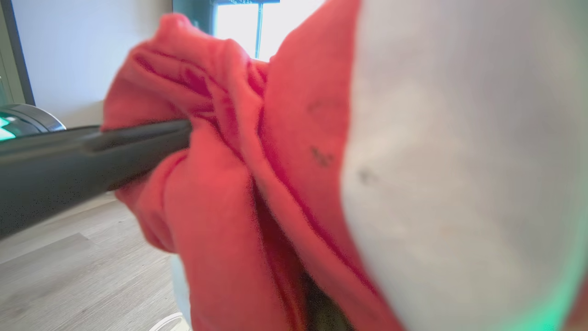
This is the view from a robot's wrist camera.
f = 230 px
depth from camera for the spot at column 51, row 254 approximately 816 millimeters
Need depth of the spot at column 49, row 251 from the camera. approximately 833 millimeters
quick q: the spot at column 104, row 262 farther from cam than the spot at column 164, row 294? yes
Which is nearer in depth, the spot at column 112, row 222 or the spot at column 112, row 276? the spot at column 112, row 276
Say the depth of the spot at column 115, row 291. approximately 699 millimeters
